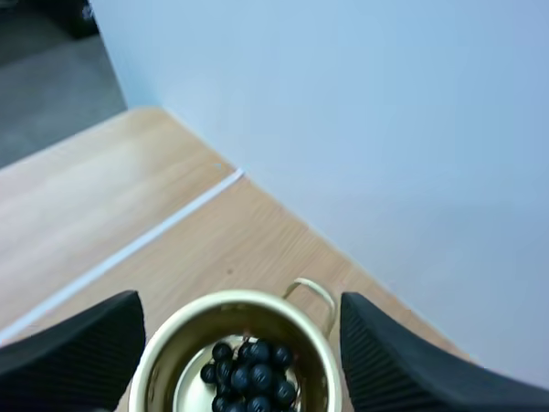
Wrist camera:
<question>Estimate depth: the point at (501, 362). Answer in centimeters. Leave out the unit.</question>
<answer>34.4</answer>
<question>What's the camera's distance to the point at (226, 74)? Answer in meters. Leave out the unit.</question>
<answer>0.407</answer>
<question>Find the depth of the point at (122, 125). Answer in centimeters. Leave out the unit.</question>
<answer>55.9</answer>
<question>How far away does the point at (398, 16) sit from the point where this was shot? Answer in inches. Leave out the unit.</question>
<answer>9.2</answer>
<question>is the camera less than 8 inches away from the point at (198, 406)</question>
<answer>No.</answer>
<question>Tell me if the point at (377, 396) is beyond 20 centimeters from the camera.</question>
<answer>No.</answer>
